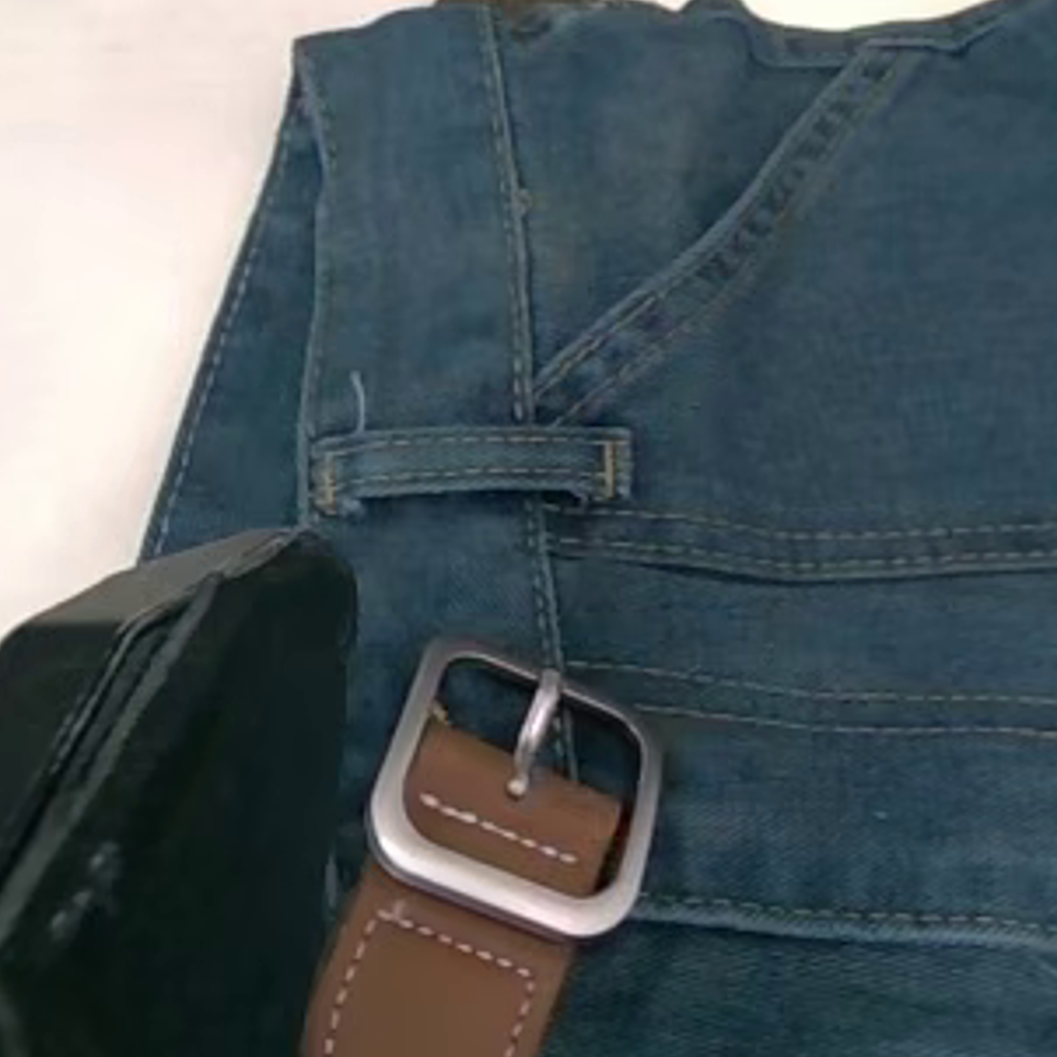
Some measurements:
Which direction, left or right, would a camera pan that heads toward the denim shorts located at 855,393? right
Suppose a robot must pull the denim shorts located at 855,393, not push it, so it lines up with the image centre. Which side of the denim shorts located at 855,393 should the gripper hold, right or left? left
